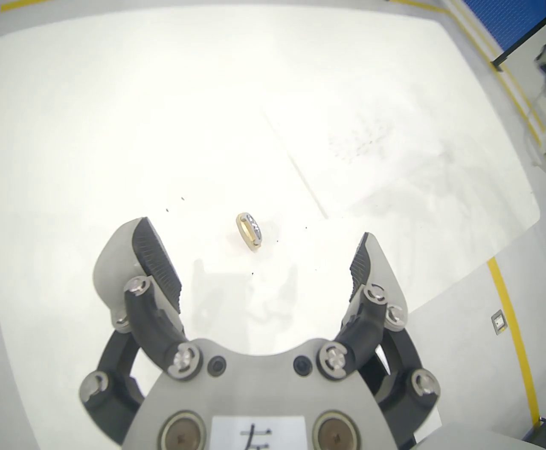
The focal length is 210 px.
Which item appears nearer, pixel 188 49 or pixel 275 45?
pixel 188 49

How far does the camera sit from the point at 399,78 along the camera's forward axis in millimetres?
388

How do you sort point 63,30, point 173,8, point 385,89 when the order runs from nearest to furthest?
point 63,30, point 173,8, point 385,89

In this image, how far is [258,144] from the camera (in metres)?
0.292

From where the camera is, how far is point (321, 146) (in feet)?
1.024

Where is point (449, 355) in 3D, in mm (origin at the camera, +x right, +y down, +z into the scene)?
(306, 216, 310)

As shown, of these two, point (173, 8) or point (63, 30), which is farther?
point (173, 8)

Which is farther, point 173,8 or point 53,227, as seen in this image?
point 173,8

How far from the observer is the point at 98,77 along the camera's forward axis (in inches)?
10.20

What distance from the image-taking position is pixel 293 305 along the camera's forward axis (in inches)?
10.30

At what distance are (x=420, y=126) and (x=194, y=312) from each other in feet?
1.622

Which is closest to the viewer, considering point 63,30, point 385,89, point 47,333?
point 47,333

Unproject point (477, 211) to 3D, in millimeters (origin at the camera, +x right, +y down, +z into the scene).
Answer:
(405, -26, 363)

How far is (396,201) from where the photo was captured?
0.324 meters

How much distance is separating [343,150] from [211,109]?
0.209 metres

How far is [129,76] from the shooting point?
26.9 cm

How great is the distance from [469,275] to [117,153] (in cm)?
58.3

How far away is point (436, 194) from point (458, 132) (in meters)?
0.178

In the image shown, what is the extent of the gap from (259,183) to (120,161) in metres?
0.177

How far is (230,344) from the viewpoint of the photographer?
0.238m

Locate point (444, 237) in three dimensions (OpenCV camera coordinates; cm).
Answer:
(30.6, 2.2, 33.3)

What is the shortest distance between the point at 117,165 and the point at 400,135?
44.8cm

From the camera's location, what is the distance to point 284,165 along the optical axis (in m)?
0.294
